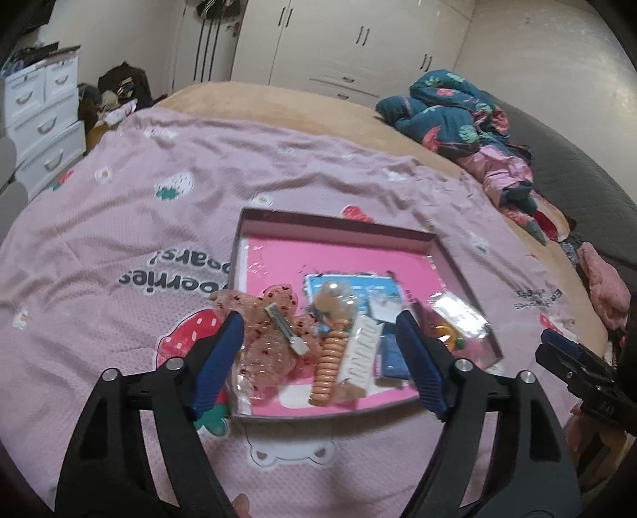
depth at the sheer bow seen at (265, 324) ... 17.6 centimeters.
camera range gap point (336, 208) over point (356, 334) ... 19.3 centimeters.
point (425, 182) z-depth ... 61.8 centimeters.
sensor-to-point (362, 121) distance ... 106.5 centimeters.
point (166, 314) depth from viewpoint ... 19.7 centimeters.
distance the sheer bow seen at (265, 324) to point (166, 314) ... 10.7 centimeters.
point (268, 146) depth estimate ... 46.4 centimeters.
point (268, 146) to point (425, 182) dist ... 43.1 centimeters.
